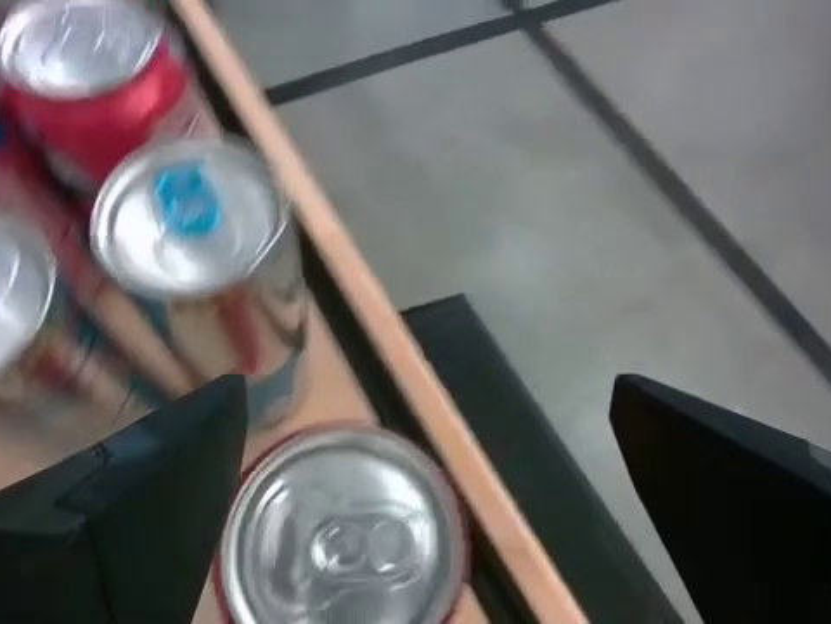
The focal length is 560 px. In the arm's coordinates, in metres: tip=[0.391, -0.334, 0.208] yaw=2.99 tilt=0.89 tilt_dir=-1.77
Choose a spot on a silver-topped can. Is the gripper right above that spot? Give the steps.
Silver-topped can: pixel (343, 531)
Going straight down, the gripper lands at: (426, 450)
Gap right in the picture ≈ -0.019 m
Gap up in the picture ≈ -0.019 m
Picture right, in the arm's axes = (cos(yaw), sin(yaw)) = (cos(2.99), sin(2.99)) = (-0.989, 0.151)
Picture up, in the arm's axes = (-sin(yaw), cos(yaw)) = (-0.151, -0.989)
Move = gap right × picture right + gap up × picture up = -0.019 × (-0.989, 0.151) + (-0.019) × (-0.151, -0.989) = (0.022, 0.016) m
Target = tip + move = (0.391, -0.334) + (0.022, 0.016) = (0.413, -0.318) m
Distance to move = √(0.022² + 0.016²) = 0.027 m
Lined up (within 0.02 m)? 0.027 ≥ 0.02, so no
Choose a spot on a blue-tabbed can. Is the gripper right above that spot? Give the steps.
Blue-tabbed can: pixel (187, 219)
Going straight down, the gripper lands at: (426, 450)
Gap right in the picture ≈ -0.064 m
Gap up in the picture ≈ 0.057 m
Picture right, in the arm's axes = (cos(yaw), sin(yaw)) = (cos(2.99), sin(2.99)) = (-0.989, 0.151)
Picture up, in the arm's axes = (-sin(yaw), cos(yaw)) = (-0.151, -0.989)
Move = gap right × picture right + gap up × picture up = -0.064 × (-0.989, 0.151) + 0.057 × (-0.151, -0.989) = (0.055, -0.066) m
Target = tip + move = (0.391, -0.334) + (0.055, -0.066) = (0.446, -0.400) m
Distance to move = √(0.055² + (-0.066)²) = 0.086 m
Lined up (within 0.02 m)? 0.086 ≥ 0.02, so no
